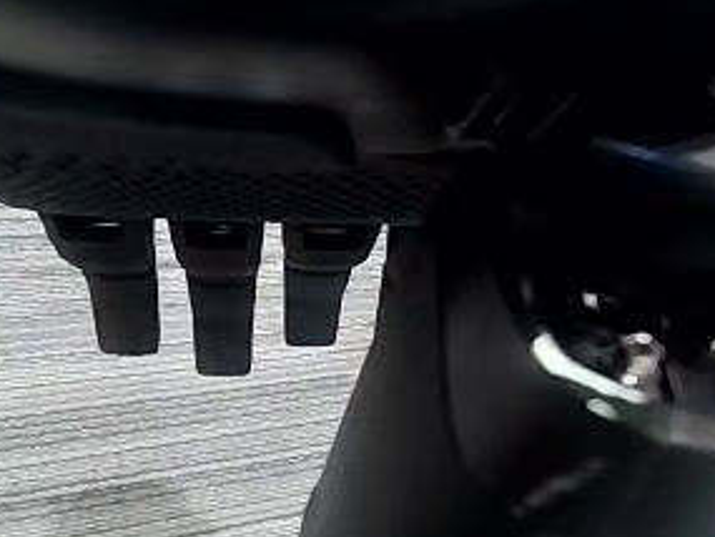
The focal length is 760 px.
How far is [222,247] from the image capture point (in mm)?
118

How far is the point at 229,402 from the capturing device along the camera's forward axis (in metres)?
0.59

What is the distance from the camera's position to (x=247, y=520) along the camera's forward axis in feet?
1.83

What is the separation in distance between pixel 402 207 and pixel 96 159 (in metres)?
0.03

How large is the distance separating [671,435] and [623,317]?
1.0cm

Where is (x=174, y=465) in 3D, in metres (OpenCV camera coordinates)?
(-0.139, 0.149, 0.554)

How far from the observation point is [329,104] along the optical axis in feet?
0.19

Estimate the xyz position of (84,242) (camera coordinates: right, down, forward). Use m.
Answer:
(-0.039, -0.004, 0.108)

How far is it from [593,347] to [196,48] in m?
0.03

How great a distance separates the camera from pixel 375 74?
2.20 inches

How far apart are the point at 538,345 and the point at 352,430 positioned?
20mm

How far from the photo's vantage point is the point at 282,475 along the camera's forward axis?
581 millimetres

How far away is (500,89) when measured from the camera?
0.06 metres

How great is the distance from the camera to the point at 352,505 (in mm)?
59

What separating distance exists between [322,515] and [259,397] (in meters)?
0.54

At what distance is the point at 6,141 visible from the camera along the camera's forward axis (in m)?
0.06

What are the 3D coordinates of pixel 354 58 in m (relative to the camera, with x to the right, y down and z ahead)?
(0.000, -0.014, 0.055)
